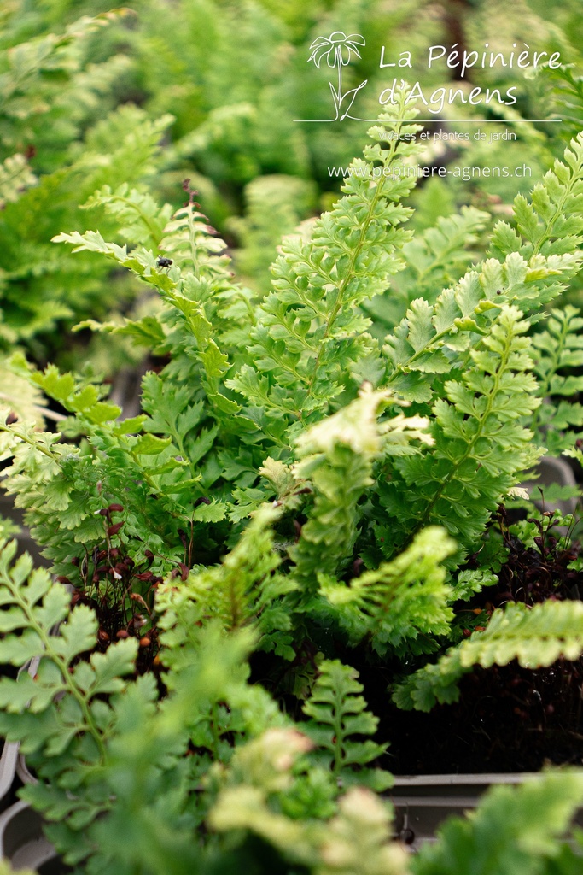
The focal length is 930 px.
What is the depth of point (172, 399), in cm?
37.8
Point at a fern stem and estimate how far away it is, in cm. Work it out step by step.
Position in the image: (353, 261)
Endpoints: (300, 418), (400, 121)
Apparent size = √((400 − 300)² + (418 − 121)²) = 313 px
Actual size ≈ 12.0 cm
Depth = focal length × actual size / apparent size = 930 × 12.0 / 313 = 35.7 cm
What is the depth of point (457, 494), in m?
0.349
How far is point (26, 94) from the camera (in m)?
0.527
